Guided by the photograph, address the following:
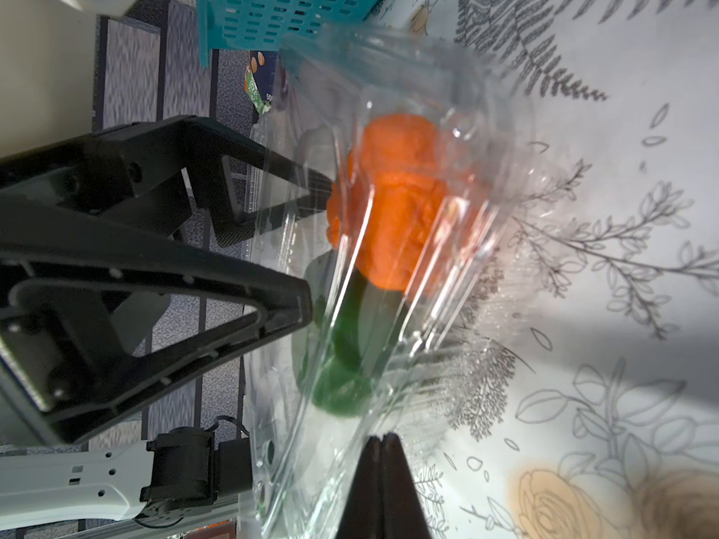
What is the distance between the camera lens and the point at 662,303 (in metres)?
0.07

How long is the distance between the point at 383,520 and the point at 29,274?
9.6cm

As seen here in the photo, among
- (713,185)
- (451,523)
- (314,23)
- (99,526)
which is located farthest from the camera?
(99,526)

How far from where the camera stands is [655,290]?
0.250ft

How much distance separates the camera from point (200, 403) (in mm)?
722

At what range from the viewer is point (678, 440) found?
71 millimetres

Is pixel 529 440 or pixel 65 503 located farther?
pixel 65 503

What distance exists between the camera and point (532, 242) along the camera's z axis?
0.11 meters

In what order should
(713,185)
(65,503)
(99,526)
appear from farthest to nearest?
(99,526) → (65,503) → (713,185)

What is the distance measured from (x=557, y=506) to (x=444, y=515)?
2.41 inches

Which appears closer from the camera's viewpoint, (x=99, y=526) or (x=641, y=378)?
(x=641, y=378)

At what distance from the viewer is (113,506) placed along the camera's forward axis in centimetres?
34.9

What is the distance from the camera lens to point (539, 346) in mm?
103

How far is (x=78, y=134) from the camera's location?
0.410ft

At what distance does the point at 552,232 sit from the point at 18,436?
16.8cm

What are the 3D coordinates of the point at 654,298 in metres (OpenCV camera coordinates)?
(0.073, 0.007, 0.076)

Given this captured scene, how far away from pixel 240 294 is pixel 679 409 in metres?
0.12

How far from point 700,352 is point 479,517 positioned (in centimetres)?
9.6

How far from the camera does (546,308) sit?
102mm

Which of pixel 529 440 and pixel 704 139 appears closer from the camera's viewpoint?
pixel 704 139

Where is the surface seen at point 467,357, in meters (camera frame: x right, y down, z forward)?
(0.045, 0.034, 0.132)

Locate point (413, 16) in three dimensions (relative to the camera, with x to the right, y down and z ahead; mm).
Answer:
(31, -132, 180)

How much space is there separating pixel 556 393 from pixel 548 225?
0.05 meters
